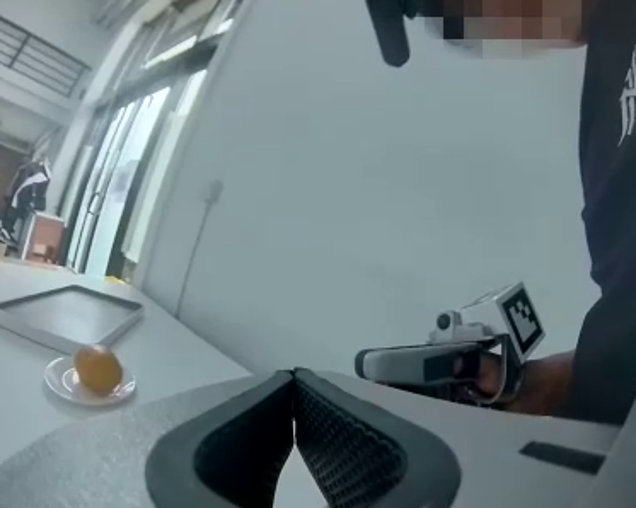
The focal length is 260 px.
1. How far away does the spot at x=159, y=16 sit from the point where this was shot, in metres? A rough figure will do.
2.79
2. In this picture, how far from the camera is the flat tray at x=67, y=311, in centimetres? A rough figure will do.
47
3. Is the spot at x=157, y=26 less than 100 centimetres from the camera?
No
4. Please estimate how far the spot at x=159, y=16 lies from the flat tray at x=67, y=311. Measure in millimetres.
5111
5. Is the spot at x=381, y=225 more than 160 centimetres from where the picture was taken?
No
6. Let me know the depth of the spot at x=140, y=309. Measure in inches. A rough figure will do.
26
